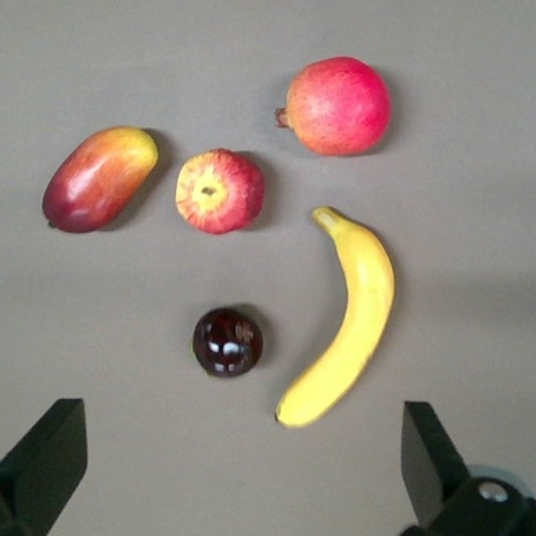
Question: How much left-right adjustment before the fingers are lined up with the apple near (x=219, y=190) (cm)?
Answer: 3.4 centimetres to the left.

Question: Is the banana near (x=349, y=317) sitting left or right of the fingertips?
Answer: right

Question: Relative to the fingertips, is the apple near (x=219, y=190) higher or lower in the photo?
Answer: In the photo, the apple near (x=219, y=190) appears higher than the fingertips.

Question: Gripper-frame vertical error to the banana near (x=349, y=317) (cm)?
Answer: It's 3.4 centimetres down in the gripper's frame.

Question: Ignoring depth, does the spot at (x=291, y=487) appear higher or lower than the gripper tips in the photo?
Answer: In the photo, the spot at (x=291, y=487) appears lower than the gripper tips.

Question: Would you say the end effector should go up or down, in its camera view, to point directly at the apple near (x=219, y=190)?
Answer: Camera frame says up.

